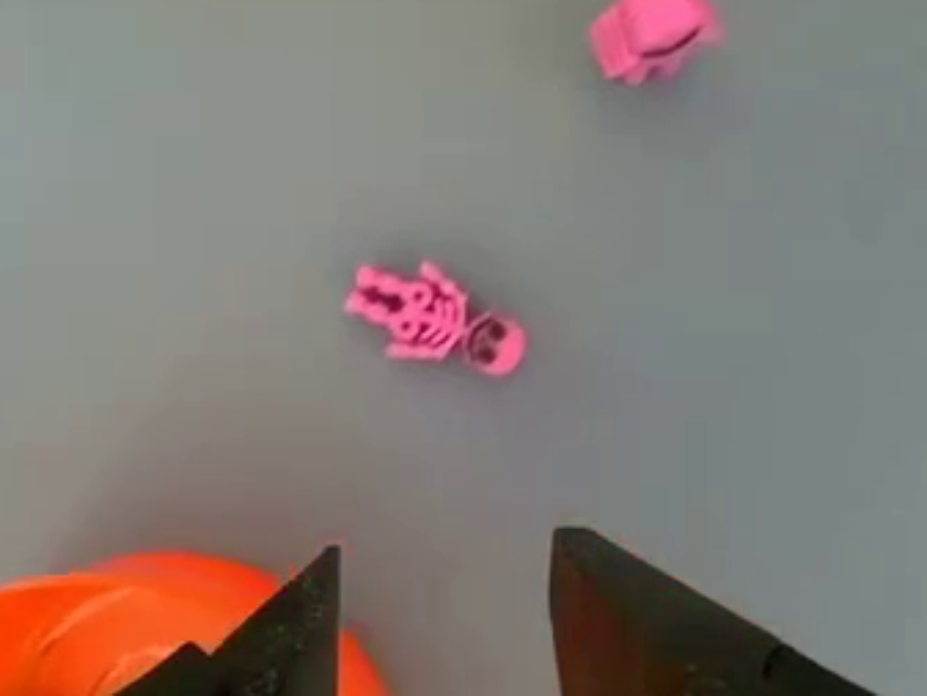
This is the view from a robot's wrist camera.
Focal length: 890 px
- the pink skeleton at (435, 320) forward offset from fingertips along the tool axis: 0.07m.
